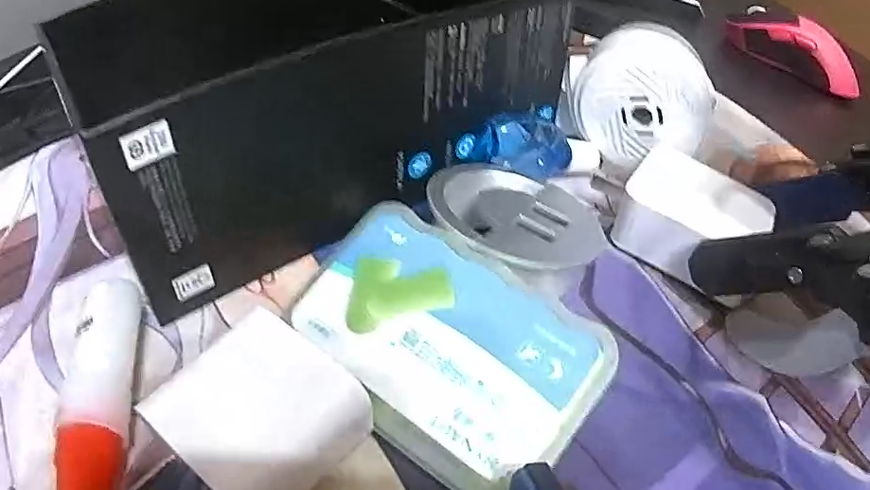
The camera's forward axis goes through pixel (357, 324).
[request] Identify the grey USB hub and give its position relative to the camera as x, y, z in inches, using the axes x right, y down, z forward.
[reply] (1.9, -1.3, 6.8)
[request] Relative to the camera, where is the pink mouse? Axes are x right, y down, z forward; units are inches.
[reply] (12.4, -7.6, 11.5)
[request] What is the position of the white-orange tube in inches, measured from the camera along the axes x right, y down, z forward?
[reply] (-2.8, 0.7, 5.6)
